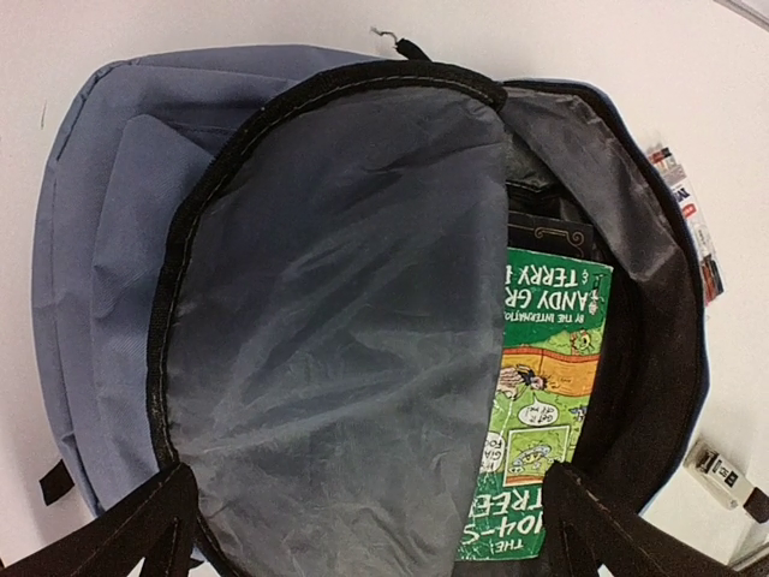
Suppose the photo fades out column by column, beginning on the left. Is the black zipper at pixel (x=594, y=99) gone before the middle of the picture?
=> no
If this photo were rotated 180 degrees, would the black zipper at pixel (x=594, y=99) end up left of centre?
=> yes
